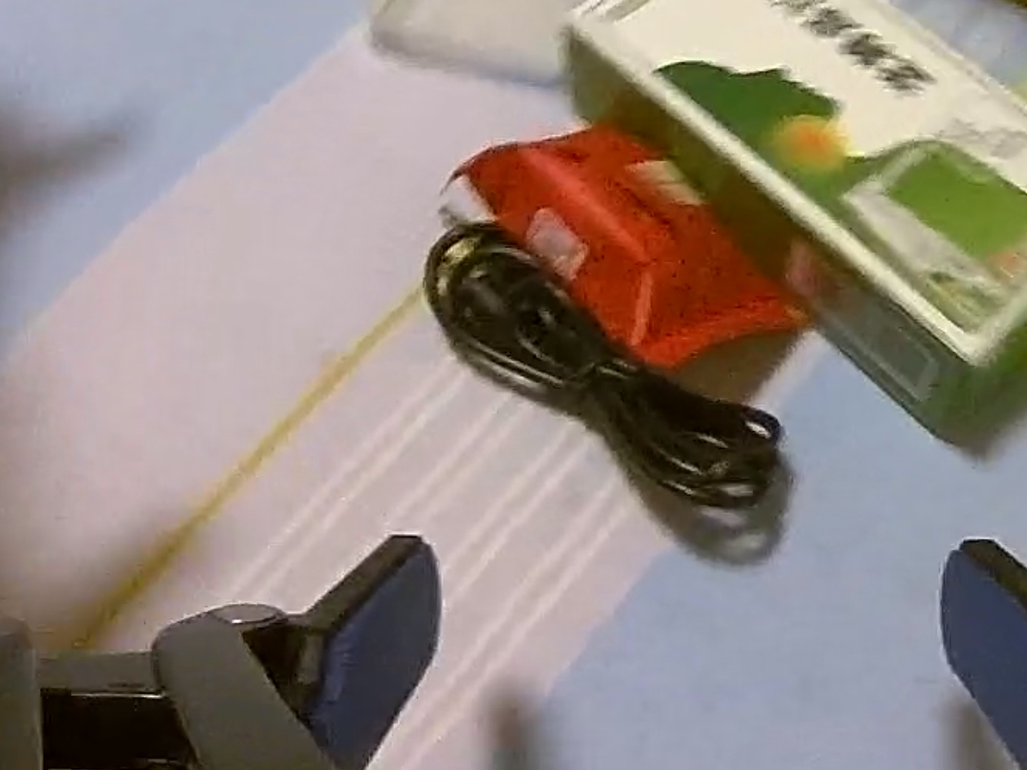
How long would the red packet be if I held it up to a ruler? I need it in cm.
5.4 centimetres

